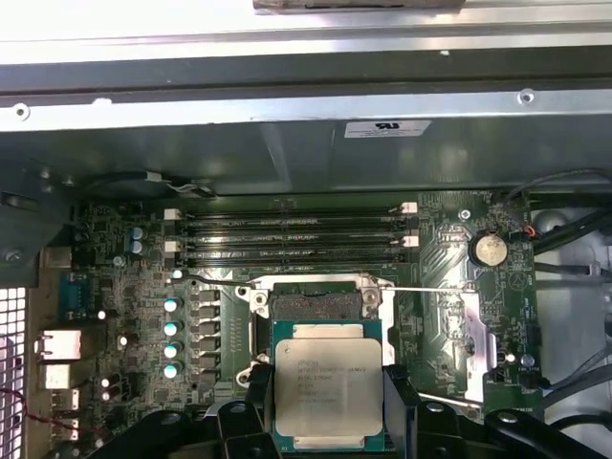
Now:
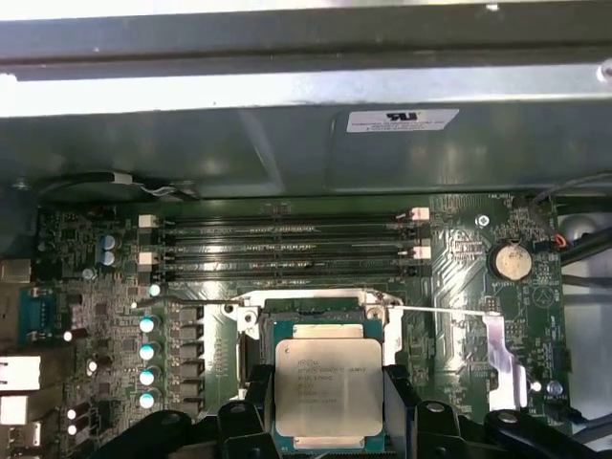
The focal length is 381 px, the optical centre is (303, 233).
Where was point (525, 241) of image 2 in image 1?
[502, 232]
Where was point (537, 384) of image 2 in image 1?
[511, 356]
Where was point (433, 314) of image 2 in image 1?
[421, 296]
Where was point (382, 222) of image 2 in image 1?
[377, 215]
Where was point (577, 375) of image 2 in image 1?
[547, 349]
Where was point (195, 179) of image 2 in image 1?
[213, 178]
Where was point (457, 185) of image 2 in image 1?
[442, 183]
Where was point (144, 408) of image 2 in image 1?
[168, 378]
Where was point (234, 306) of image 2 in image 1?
[247, 289]
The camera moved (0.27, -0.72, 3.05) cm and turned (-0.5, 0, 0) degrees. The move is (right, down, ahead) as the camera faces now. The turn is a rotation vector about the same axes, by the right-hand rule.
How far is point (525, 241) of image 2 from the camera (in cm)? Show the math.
Match in image 1: (502, 232)
Lens distortion: small
Corrected for the turn = (502, 232) rotated by (0.5, 0, 0) degrees = (502, 229)
Parallax in x = 502 - 525 = -23 px
Pixels from centre = 502 - 303 = 199 px
Depth = (focal length * move right - pixels from centre * move ahead) / parallax = (381 * 0.27 - 199 * 3.05) / (-23) = (102.87 - 606.95) / (-23) = -504.08 / (-23) = 21.9 cm
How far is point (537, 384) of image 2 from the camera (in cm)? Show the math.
Match in image 1: (511, 356)
Lens distortion: small
Corrected for the turn = (511, 356) rotated by (0.5, 0, 0) degrees = (510, 352)
Parallax in y = 352 - 384 = -32 px
Pixels from centre = 352 - 233 = 119 px
Depth = (focal length * move down - pixels from centre * move ahead) / parallax = (381 * (-0.72) - 119 * 3.05) / (-32) = (-274.32 - 362.95) / (-32) = -637.27 / (-32) = 19.9 cm
